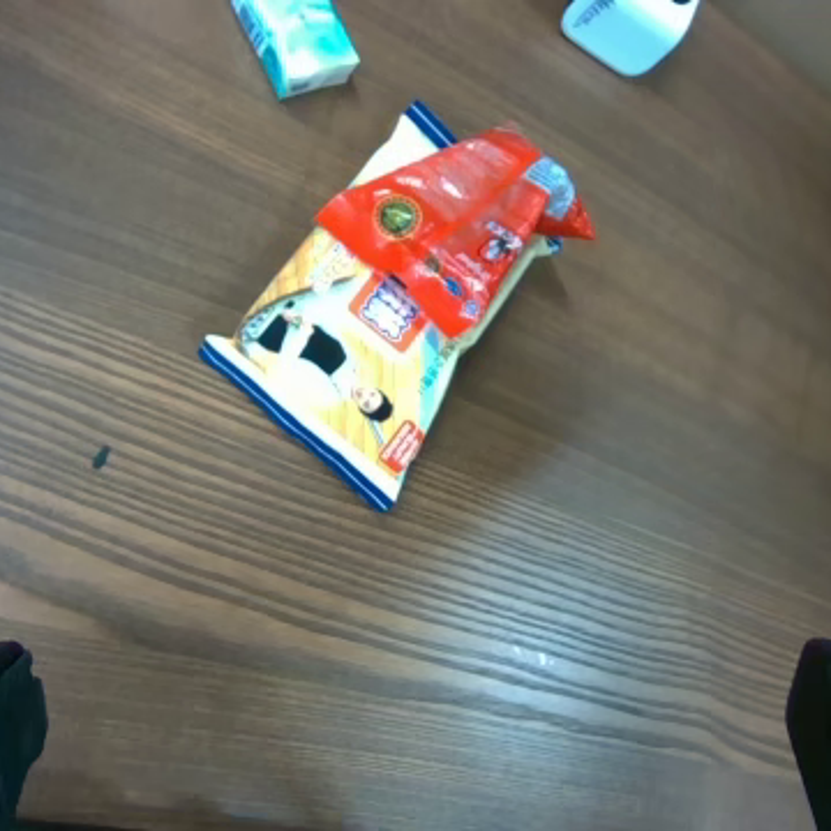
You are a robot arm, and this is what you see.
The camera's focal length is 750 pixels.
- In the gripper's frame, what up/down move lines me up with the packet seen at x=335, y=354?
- 7.8 cm down
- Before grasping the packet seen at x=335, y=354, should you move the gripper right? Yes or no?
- no
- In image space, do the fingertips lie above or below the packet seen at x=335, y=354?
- below
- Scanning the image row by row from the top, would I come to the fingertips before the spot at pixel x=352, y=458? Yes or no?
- no
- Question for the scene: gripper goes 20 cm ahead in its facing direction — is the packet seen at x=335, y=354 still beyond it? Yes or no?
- yes
